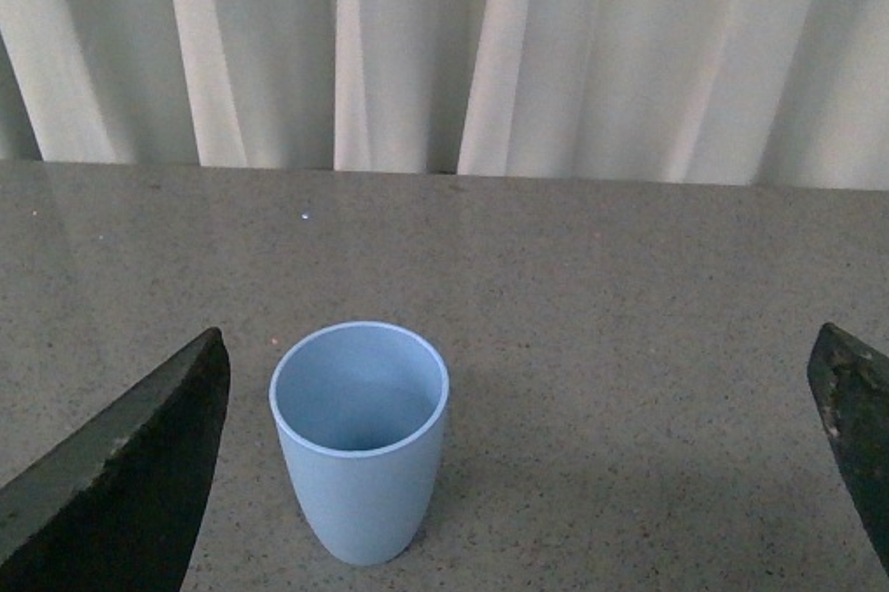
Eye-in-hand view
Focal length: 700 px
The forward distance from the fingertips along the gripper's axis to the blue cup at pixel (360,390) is 18.1cm.
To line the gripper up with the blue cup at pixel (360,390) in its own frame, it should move 5.2cm to the left and 18.9cm down.
